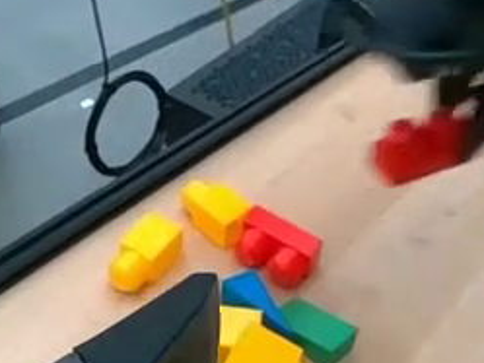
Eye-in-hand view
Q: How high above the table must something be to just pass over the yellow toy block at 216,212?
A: 1.2 inches
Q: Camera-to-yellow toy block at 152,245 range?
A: 18.1 inches
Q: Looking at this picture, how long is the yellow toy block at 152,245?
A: 2.5 inches
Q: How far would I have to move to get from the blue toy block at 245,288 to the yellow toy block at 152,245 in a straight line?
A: 3.0 inches
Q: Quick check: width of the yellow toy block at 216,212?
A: 1.6 inches
